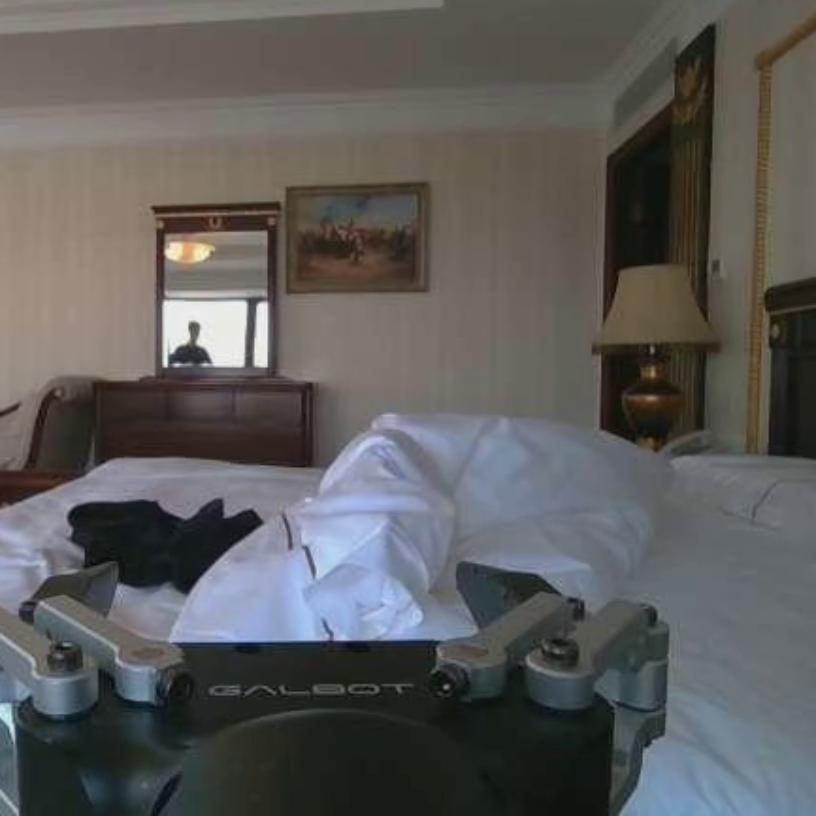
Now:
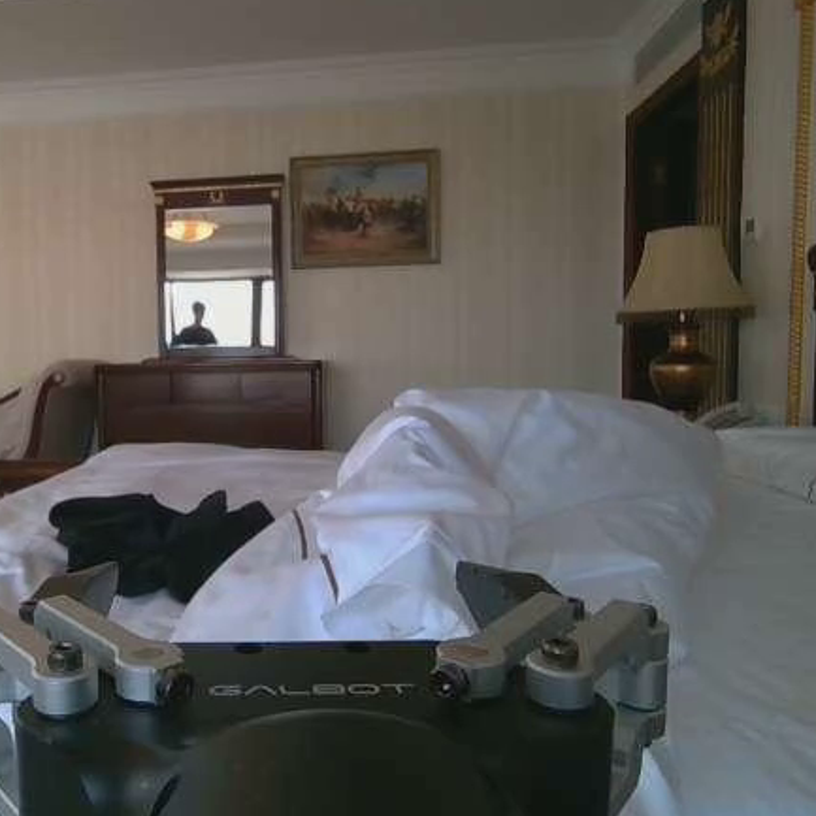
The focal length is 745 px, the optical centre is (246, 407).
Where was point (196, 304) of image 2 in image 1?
[192, 323]
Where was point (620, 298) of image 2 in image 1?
[598, 330]
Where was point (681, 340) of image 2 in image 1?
[650, 371]
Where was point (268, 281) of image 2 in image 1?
[262, 302]
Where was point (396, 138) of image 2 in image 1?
[388, 171]
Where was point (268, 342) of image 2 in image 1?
[261, 362]
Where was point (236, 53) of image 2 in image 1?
[237, 87]
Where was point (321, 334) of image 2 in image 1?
[312, 357]
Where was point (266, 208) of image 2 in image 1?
[262, 234]
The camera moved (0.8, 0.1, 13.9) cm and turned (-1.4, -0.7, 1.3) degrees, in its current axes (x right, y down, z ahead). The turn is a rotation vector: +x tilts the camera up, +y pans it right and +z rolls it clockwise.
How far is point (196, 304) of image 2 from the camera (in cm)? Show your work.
Same point in image 1: (192, 323)
Lens distortion: small
Corrected for the turn = (192, 323) rotated by (1.4, 0.7, -1.3) degrees = (199, 306)
Shift in x = 199 - 196 = 3 px, too small to triangulate
Estimated depth ≈ 413.4 cm
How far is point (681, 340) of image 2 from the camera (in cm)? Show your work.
Same point in image 1: (650, 371)
Lens distortion: small
Corrected for the turn = (650, 371) rotated by (1.4, 0.7, -1.3) degrees = (661, 343)
Shift in x = 661 - 681 = -20 px
Pixels from centre = 661 - 246 = 415 px
Depth = (focal length × move right - pixels from centre × move ahead) / shift = (745 × 0.8 - 415 × 13.9) / (-20) = (596 - 5768.5) / (-20) = -5172.5 / (-20) = 258.6 cm
